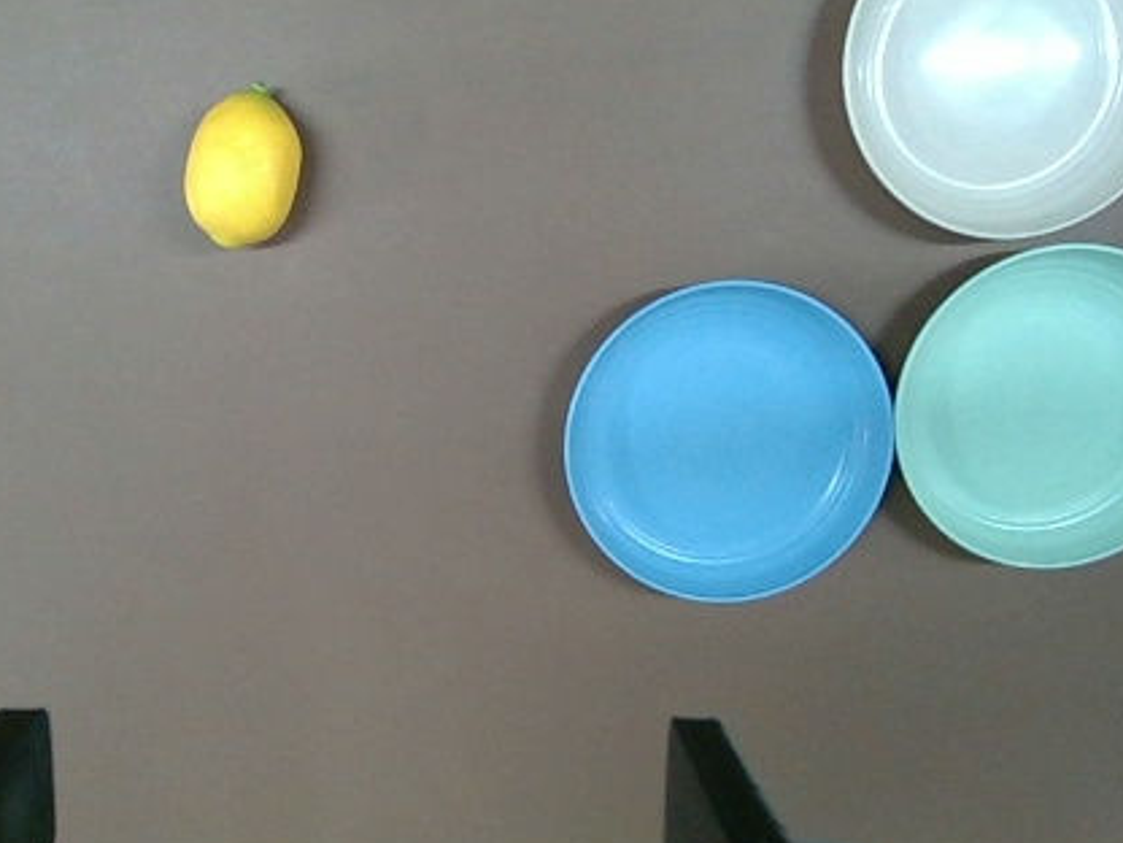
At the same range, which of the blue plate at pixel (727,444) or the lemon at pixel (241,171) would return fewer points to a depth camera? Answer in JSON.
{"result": "the lemon"}
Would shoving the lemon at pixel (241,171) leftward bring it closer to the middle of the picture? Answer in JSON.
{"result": "no"}
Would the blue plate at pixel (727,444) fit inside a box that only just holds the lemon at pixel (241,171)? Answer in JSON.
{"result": "no"}
